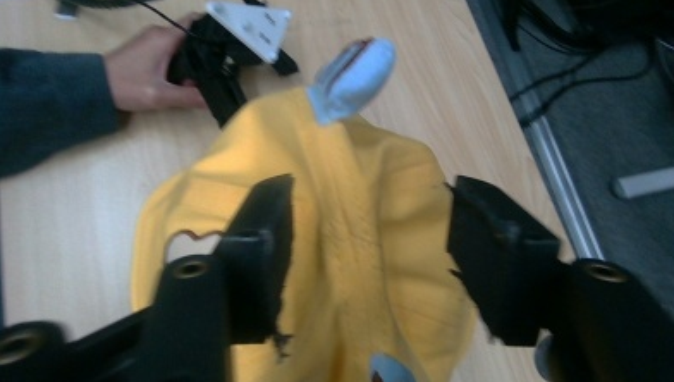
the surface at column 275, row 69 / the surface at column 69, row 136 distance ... 0.222 metres
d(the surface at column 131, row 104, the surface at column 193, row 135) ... 0.066 metres
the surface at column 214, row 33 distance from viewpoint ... 0.322 metres
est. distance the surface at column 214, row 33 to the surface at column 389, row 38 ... 0.263 metres
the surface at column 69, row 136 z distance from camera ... 0.357 metres
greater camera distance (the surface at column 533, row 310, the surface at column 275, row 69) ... the surface at column 275, row 69
